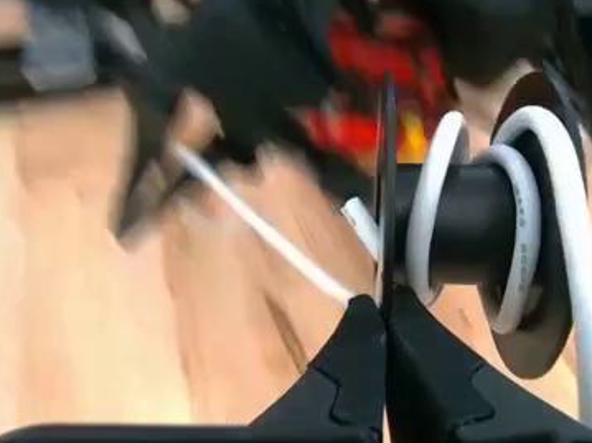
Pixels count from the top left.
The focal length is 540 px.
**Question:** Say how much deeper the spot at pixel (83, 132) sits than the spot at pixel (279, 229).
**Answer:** 5.8cm behind.

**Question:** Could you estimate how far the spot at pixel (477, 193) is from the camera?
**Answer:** The depth is 11.0cm.

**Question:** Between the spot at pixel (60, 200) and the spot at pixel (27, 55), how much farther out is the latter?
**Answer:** Roughly 7.0cm farther from the camera.

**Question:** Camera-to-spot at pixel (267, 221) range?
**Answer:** Maybe 38.1cm.

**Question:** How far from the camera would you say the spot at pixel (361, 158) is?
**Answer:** Around 24.6cm.

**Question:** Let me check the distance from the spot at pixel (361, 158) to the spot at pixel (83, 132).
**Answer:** They're about 27.5cm apart.

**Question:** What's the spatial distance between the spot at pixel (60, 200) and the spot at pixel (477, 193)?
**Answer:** I get 34.8cm.

